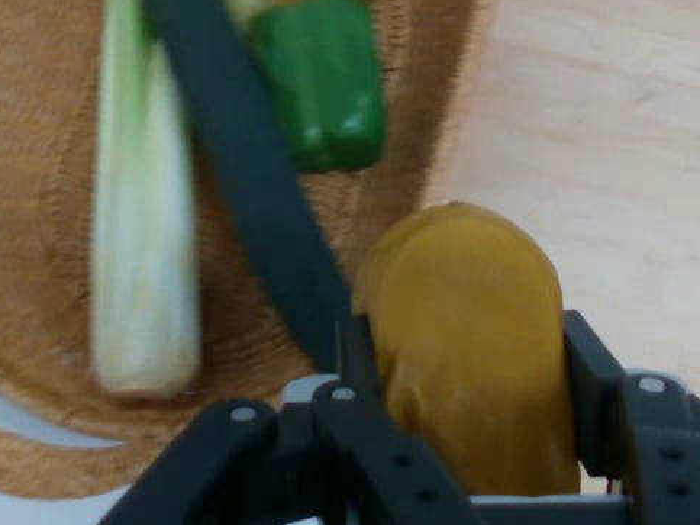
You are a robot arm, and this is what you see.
If I'm looking through this camera, how far away is the yellow-orange vegetable at (471, 351) in cm?

The yellow-orange vegetable at (471, 351) sits about 16.9 centimetres away.

Does the gap between the lens and the spot at (360, 354) exceed 41 centimetres?

No.

Which object lies further away from the lens, the spot at (568, 2) or the spot at (210, 502)?

It's the spot at (568, 2).

how far is it the spot at (676, 253) to the yellow-orange vegetable at (471, 351)
Use cm.

Just about 35.2 centimetres.

